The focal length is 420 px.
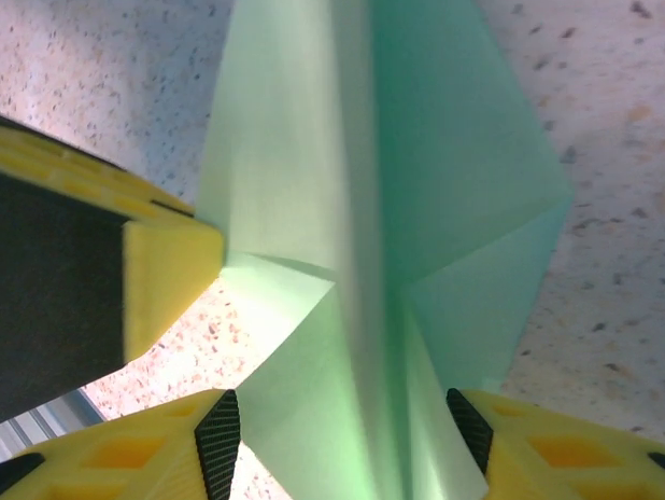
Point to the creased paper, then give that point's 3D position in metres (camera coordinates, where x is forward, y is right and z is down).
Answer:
(420, 206), at (0.109, 0.023, -0.011)

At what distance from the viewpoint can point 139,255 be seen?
3.57 inches

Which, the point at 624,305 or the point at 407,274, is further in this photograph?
the point at 407,274

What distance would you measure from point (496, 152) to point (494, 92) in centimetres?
1.4

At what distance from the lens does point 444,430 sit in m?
0.09

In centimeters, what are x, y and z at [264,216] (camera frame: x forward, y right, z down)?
(12.6, -2.0, -1.0)

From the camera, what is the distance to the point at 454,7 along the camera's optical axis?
0.321 feet

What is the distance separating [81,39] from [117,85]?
33mm

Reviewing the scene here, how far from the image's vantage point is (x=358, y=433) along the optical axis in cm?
11.9

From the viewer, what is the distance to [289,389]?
4.58 inches

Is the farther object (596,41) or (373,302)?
(373,302)

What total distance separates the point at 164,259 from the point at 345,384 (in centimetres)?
6.0

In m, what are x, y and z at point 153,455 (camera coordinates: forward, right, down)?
(0.064, -0.028, 0.031)

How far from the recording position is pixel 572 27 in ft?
0.28

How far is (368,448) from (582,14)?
0.12 m

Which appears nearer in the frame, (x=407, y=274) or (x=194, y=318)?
(x=407, y=274)

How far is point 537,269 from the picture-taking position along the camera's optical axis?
0.315ft

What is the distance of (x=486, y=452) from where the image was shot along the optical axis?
0.07 metres
